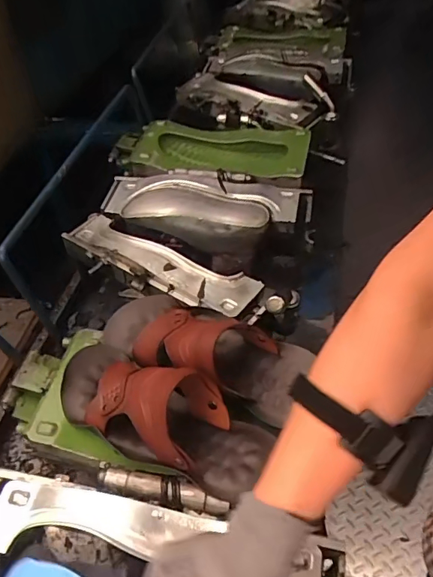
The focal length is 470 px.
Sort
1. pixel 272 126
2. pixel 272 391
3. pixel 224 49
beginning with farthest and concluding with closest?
pixel 224 49 → pixel 272 126 → pixel 272 391

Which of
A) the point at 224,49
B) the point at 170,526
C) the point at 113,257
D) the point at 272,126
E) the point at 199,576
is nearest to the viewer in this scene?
the point at 199,576

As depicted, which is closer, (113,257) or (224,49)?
(113,257)

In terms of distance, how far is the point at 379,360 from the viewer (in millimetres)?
340

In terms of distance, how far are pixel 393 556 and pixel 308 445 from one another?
103.0 cm

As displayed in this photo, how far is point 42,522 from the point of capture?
1.478ft

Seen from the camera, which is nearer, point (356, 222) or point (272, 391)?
point (272, 391)

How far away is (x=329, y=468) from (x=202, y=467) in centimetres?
18.2

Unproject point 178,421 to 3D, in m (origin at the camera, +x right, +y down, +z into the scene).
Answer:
(-0.044, 0.157, 0.542)

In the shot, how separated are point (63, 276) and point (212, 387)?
1.58 meters

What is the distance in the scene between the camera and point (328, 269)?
3.155ft

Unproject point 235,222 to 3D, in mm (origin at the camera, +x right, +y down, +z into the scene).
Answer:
(30, -109, 798)

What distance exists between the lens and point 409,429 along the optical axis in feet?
1.24

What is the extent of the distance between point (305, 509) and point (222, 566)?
2.91 inches

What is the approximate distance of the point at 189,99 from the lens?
4.191 feet

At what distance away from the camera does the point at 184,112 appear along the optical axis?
1.30 m

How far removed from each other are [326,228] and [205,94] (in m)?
0.47

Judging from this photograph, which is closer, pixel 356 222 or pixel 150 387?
pixel 150 387

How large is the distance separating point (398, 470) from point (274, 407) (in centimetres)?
18.3

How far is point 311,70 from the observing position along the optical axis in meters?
1.28

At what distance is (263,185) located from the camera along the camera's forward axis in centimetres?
87.2

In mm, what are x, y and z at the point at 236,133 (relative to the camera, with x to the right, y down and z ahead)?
(41, -332, 1052)

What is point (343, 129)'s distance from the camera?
3.867ft
